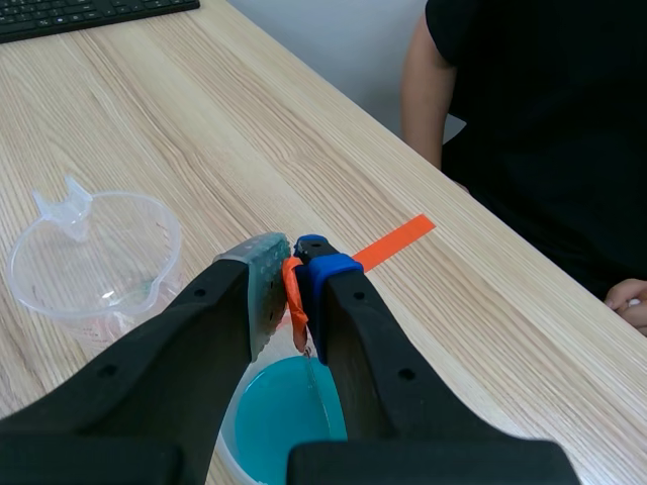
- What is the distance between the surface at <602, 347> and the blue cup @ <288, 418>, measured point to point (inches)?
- 11 inches
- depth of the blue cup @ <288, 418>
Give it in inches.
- 10 inches
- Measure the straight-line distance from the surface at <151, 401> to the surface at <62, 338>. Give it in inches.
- 11 inches
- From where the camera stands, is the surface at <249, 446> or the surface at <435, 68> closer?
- The surface at <249, 446>
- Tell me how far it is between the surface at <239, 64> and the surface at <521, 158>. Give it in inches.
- 16 inches
